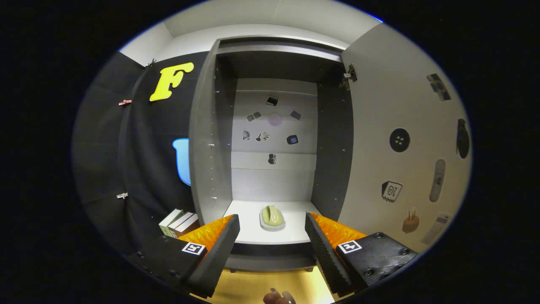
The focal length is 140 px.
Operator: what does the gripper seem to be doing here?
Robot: reaching for an object in a cabinet
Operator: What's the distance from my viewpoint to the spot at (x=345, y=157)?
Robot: Depth: 33.6 cm.
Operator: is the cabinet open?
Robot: yes, the cabinet is open.
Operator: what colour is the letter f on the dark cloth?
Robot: yellow
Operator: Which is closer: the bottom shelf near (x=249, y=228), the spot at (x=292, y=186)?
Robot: Going with the bottom shelf near (x=249, y=228).
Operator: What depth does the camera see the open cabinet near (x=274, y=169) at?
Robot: Around 56.5 cm.
